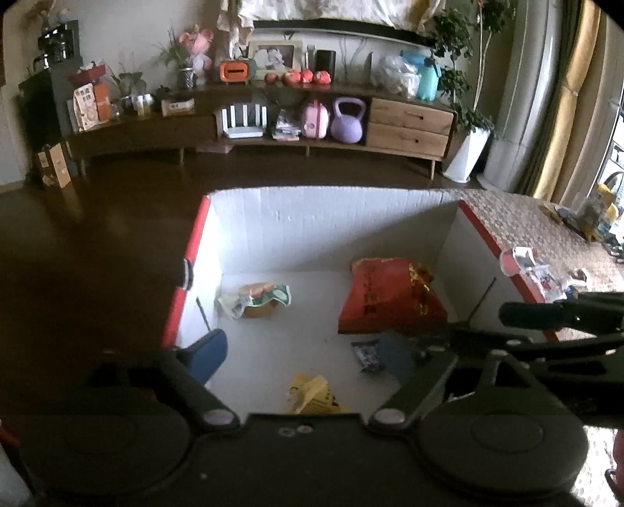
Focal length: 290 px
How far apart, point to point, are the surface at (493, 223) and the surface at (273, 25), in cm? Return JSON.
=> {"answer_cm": 165}
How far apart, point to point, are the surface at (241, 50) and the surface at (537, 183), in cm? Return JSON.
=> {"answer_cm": 198}
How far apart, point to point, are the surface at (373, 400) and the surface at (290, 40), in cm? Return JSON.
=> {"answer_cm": 189}
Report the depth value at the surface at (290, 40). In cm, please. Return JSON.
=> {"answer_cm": 138}
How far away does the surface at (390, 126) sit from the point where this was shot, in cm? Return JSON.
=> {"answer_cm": 144}
